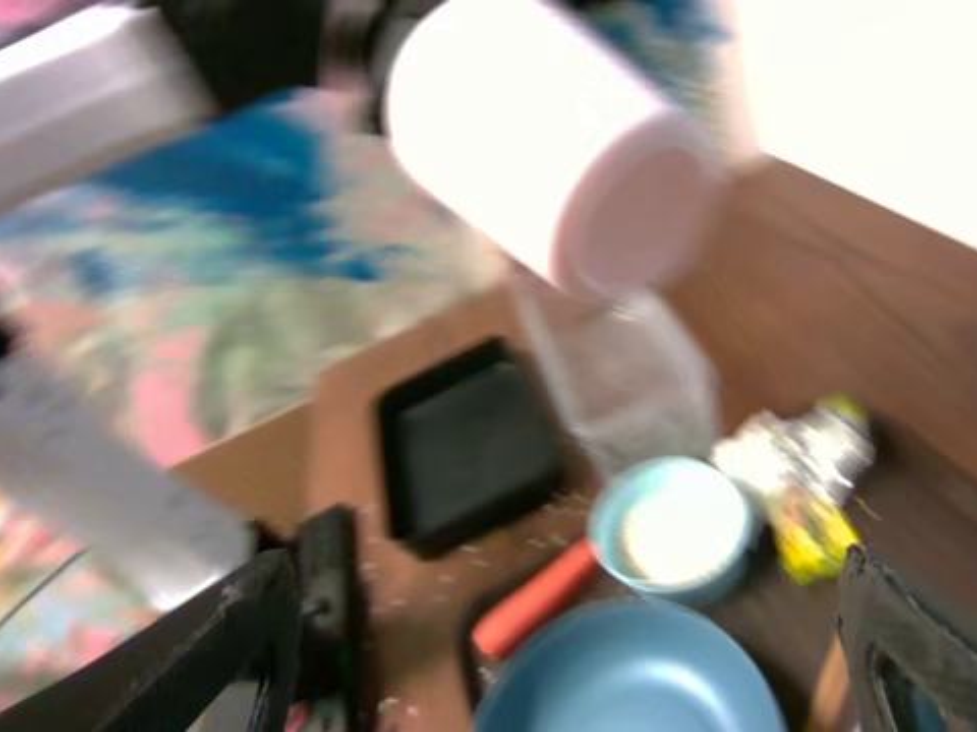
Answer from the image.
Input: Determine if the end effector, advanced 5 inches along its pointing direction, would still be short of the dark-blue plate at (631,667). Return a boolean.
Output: true
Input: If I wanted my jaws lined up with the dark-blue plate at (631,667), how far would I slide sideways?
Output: right 3.9 centimetres
